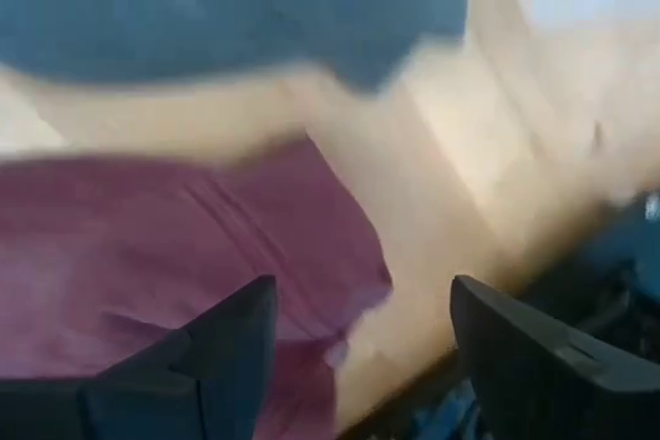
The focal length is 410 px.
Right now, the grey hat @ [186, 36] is 6 in from the gripper tips.
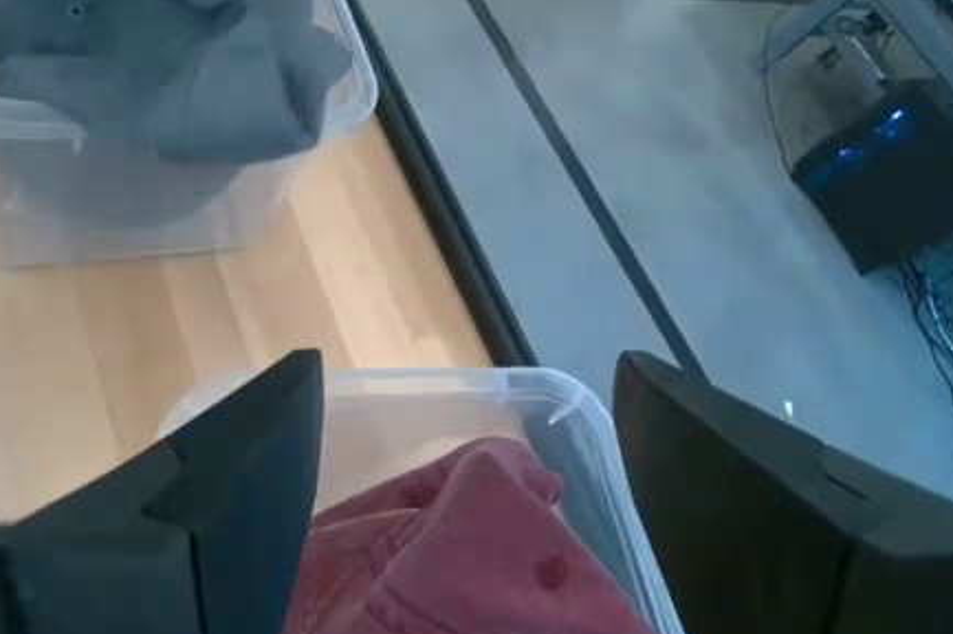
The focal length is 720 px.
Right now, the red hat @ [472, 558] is 5 in from the gripper tips.
